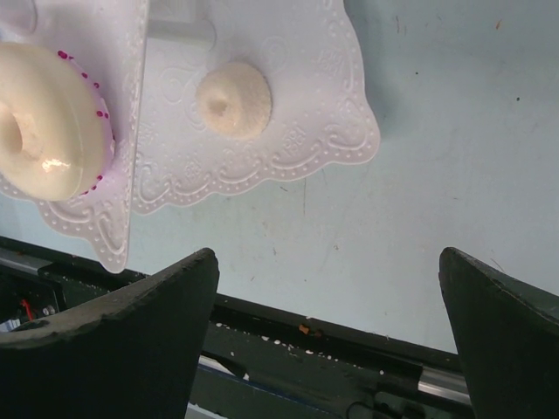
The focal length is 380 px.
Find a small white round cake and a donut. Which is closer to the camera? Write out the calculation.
Small white round cake: at (233, 93), depth ≈ 26.4 cm
Donut: at (37, 106), depth ≈ 14.6 cm
Compare the depths: 14.6 < 26.4
Closer: donut
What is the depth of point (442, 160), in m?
0.253
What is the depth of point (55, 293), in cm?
46.3
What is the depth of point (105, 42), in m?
0.162
